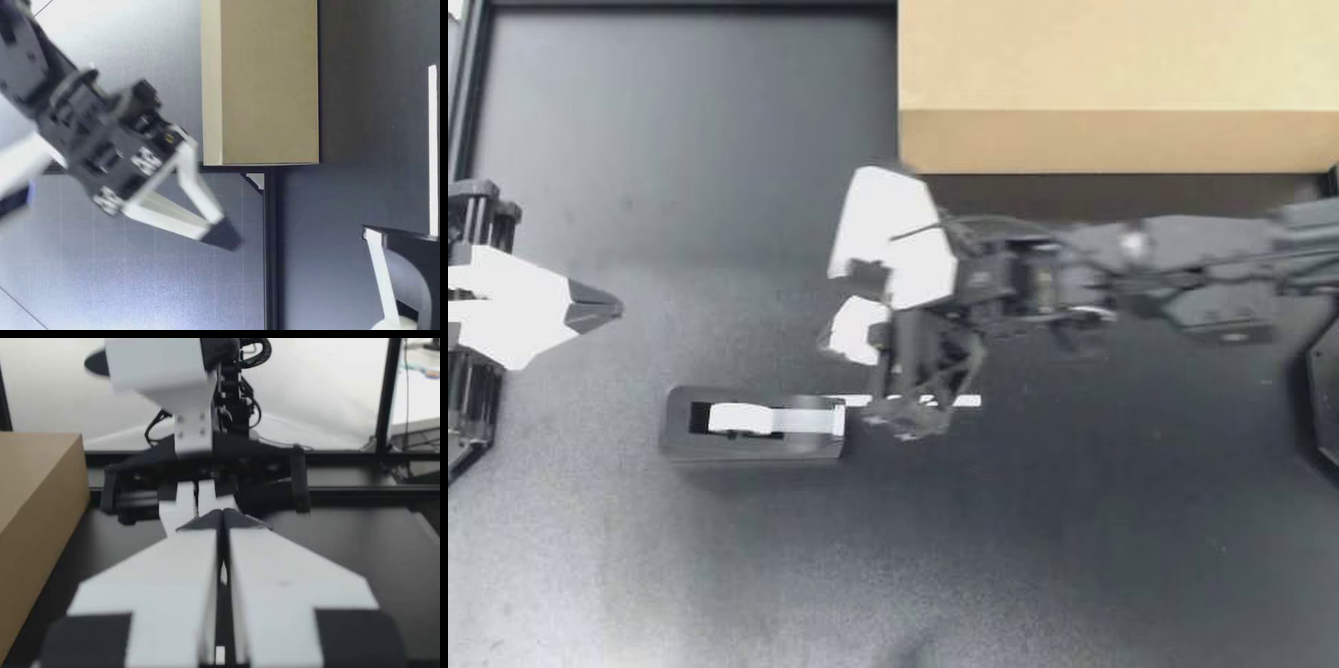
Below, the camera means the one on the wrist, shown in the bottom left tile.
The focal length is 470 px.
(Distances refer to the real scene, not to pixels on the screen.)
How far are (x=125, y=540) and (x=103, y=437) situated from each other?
404 mm

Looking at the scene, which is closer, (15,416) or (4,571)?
(4,571)

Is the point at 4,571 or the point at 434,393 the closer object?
the point at 4,571

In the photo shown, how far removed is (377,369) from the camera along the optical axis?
929 mm

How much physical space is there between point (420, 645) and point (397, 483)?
1.336 feet

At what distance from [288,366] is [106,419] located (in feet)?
1.32

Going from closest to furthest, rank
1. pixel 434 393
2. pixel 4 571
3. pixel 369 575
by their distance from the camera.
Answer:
pixel 4 571, pixel 369 575, pixel 434 393

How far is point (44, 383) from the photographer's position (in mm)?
919

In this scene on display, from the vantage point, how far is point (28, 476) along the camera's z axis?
1.933ft

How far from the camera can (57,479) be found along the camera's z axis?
2.067 feet

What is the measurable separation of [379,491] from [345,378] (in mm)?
305

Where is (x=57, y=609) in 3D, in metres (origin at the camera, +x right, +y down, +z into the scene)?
(-0.190, 0.126, 0.556)

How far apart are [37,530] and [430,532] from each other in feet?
1.77

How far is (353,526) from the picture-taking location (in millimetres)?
706

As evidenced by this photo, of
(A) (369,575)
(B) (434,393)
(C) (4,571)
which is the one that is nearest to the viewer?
(C) (4,571)

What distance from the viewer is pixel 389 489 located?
0.78m

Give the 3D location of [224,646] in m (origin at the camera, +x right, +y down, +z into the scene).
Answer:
(0.005, 0.152, 0.499)

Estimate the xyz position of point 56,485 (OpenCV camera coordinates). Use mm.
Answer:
(-217, -24, 627)

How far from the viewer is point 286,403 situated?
40.92 inches

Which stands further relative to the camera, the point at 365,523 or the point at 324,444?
the point at 324,444

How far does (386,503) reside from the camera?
2.505 ft

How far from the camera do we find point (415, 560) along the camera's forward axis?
626mm

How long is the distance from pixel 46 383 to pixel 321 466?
21.92 inches
